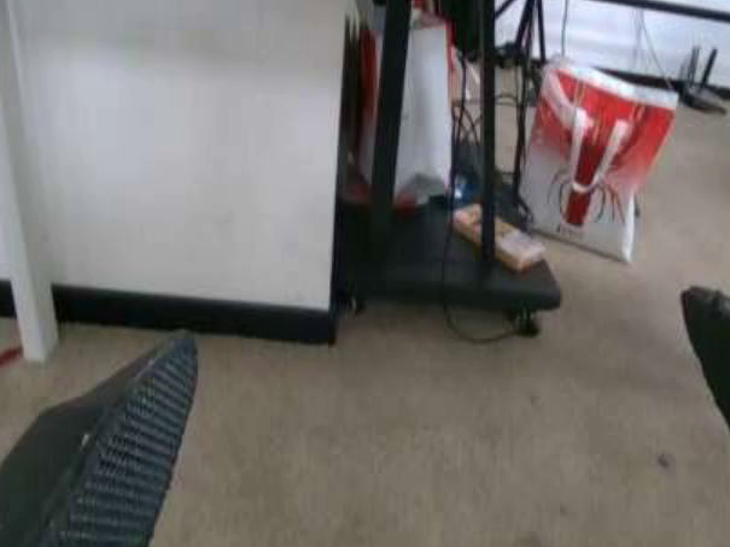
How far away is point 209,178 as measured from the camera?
869mm

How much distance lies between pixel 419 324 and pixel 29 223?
614 mm

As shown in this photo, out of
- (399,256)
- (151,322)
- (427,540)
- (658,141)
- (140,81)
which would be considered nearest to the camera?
(427,540)

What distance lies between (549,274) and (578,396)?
20.2 cm

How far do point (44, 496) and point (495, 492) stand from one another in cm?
75.4

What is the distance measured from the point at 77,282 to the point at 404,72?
1.857 ft

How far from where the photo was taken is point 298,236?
908 mm

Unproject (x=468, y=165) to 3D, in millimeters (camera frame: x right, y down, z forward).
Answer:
(253, -193, 1415)

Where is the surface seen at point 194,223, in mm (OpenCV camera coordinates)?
(-254, -55, 893)

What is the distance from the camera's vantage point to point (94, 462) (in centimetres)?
8.3

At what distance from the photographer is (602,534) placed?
732 millimetres

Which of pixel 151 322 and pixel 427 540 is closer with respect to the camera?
pixel 427 540

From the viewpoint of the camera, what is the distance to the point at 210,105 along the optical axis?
830 millimetres

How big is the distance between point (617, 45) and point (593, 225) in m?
1.798

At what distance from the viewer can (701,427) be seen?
3.013ft

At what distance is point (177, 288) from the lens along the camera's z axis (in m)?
0.930

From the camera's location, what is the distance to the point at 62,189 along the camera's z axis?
86.5cm

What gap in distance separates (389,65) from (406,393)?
389 mm

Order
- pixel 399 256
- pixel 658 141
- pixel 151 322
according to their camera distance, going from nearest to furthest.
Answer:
pixel 151 322
pixel 399 256
pixel 658 141

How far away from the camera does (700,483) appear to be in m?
0.822

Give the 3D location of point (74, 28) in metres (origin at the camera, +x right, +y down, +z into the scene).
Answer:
(-0.384, -0.243, 0.788)

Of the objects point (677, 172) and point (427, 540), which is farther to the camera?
point (677, 172)

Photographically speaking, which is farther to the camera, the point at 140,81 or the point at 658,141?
the point at 658,141
